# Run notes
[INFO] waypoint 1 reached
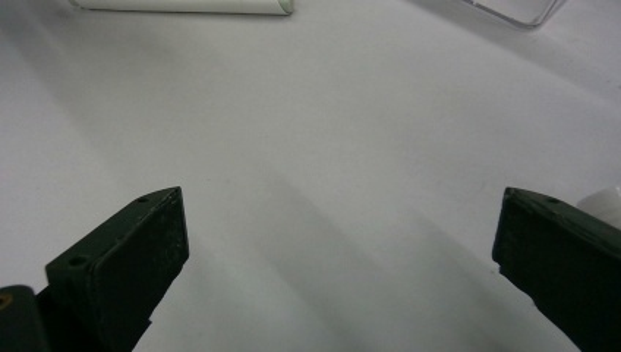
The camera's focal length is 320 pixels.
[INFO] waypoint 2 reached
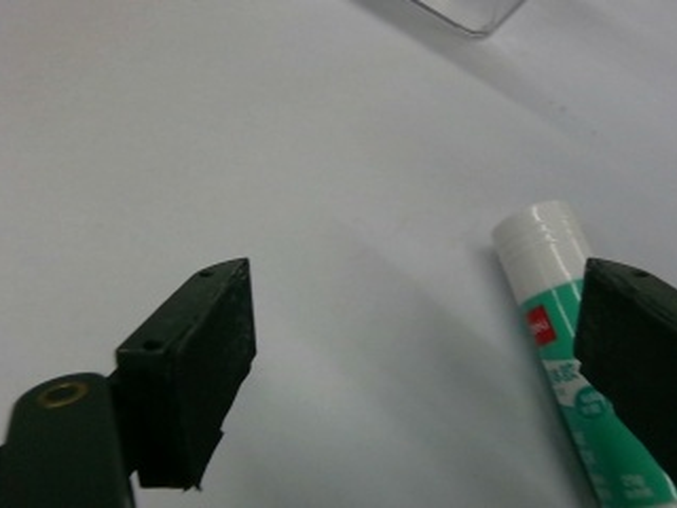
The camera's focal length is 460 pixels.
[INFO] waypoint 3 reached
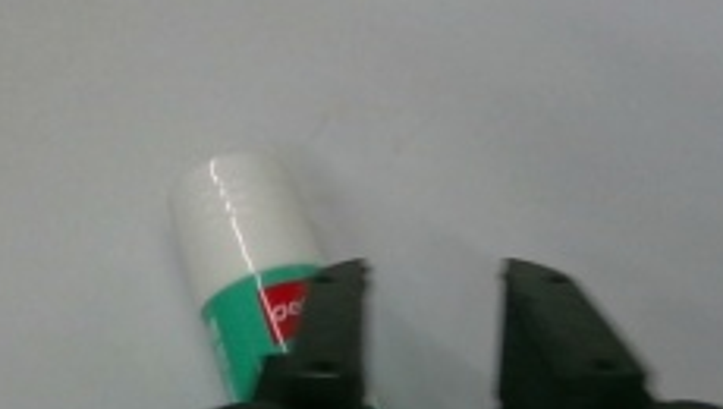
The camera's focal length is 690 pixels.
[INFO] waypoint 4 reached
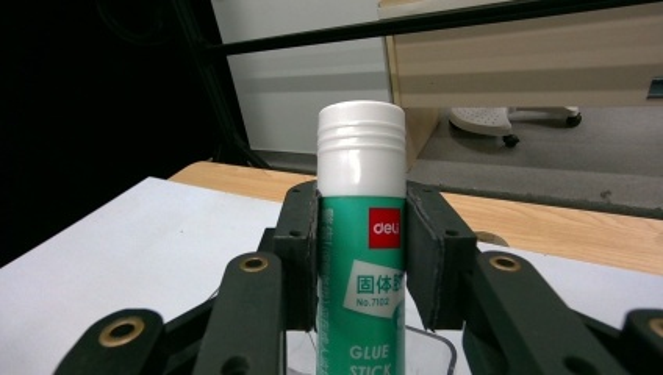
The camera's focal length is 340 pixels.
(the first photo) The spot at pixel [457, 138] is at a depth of 5.4 in.
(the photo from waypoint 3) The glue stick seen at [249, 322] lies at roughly 4.0 in from the camera.
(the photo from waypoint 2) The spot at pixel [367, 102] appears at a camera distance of 7.1 in.
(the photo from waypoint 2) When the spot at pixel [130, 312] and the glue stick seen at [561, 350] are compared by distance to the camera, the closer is the glue stick seen at [561, 350].
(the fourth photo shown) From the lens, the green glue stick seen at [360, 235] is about 3.4 in away.
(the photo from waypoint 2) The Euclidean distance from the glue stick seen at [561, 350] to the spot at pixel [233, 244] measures 4.3 in.
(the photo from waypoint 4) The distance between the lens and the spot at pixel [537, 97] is 45.6 in.
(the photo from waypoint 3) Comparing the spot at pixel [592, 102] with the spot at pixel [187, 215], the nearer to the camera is the spot at pixel [187, 215].
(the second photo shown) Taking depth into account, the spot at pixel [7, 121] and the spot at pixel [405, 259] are 6.4 in apart.
